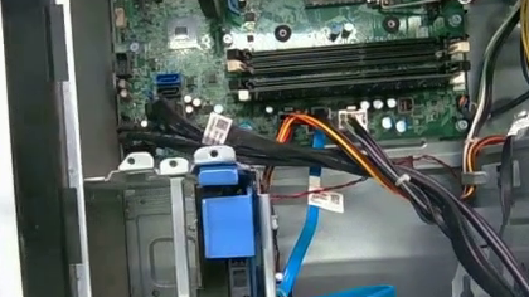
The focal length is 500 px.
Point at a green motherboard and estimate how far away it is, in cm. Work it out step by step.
Pixel: (299, 23)
Edge pixels: (113, 21), (464, 21)
Size in the image = 464 - 113 = 351 px
Real size ≈ 24.4 cm
Distance = focal length * real size / size in the image = 500 * 24.4 / 351 = 34.8 cm
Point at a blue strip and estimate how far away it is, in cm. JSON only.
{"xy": [310, 224], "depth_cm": 30.2}
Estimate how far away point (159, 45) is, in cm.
35.7
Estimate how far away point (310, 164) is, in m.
0.300
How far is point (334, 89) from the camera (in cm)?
33.9
